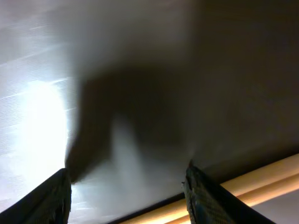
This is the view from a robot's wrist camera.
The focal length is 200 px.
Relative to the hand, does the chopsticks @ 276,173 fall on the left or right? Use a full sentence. Compared with the jaws, the chopsticks @ 276,173 is off to the right.
